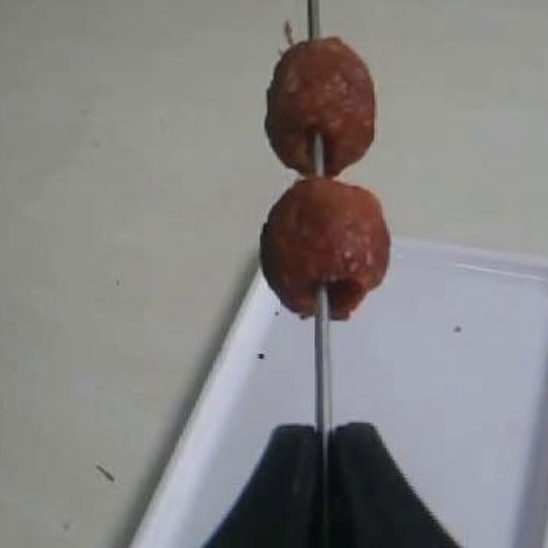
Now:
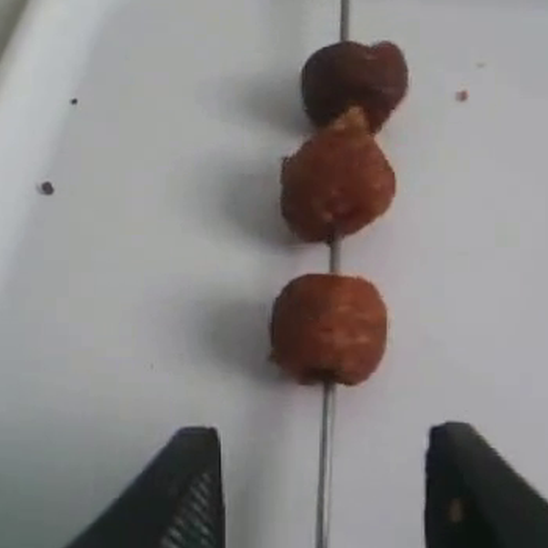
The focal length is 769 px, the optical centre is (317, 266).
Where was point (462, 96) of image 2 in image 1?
[457, 329]
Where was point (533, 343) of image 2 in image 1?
[458, 457]
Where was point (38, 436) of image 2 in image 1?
[245, 467]
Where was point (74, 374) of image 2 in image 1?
[261, 443]
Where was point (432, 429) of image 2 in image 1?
on the gripper
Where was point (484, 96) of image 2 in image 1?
[467, 330]
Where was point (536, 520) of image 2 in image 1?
on the gripper
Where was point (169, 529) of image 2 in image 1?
on the gripper
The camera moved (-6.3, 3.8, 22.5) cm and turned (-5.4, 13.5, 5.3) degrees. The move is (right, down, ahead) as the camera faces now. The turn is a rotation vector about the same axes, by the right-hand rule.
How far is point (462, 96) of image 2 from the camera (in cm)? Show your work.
In image 1: (457, 329)
Lens distortion: small
Corrected for the turn = (457, 329) rotated by (5.4, -13.5, -5.3) degrees = (276, 251)
Disparity in x = 276 − 462 = -186 px
Pixels from centre = 276 − 317 = -41 px
Depth = (focal length × move right − pixels from centre × move ahead) ÷ disparity = (769 × (-6.3) − (-41) × 22.5) ÷ (-186) = (-4844.7 − (-922.5)) ÷ (-186) = -3922.2 ÷ (-186) = 21.1 cm
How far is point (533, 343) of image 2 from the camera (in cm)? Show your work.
In image 1: (458, 457)
Lens distortion: small
Corrected for the turn = (458, 457) rotated by (5.4, -13.5, -5.3) degrees = (288, 374)
Disparity in x = 288 − 533 = -245 px
Pixels from centre = 288 − 317 = -29 px
Depth = (focal length × move right − pixels from centre × move ahead) ÷ disparity = (769 × (-6.3) − (-29) × 22.5) ÷ (-245) = (-4844.7 − (-652.5)) ÷ (-245) = -4192.2 ÷ (-245) = 17.1 cm
